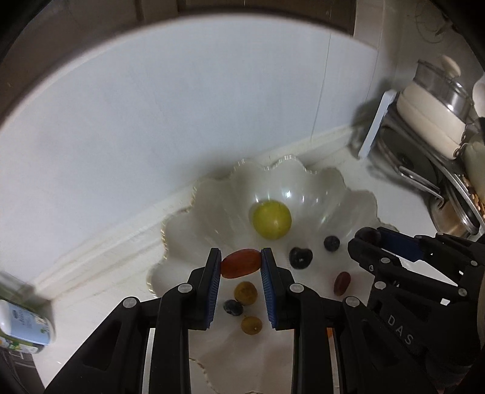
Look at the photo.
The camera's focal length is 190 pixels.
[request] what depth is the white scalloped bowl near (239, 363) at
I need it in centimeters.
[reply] 13.7
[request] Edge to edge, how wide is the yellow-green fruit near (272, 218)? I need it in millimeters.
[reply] 48
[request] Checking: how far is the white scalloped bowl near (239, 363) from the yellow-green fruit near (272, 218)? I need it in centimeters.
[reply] 16.7
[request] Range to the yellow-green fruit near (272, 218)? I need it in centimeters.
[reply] 21.5
